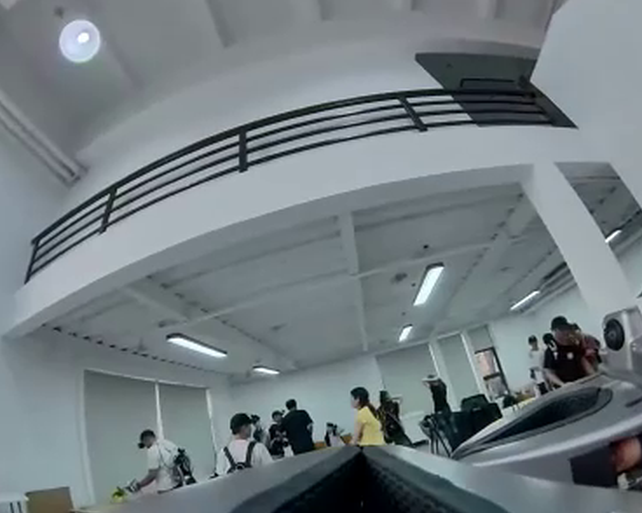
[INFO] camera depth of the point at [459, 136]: 1.76 metres.
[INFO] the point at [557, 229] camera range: 1.46 metres.
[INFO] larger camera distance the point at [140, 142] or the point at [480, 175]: The point at [140, 142].
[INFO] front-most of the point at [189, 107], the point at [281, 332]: The point at [189, 107].
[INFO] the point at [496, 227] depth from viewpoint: 2.67 metres.
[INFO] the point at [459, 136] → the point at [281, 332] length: 3.55 metres.
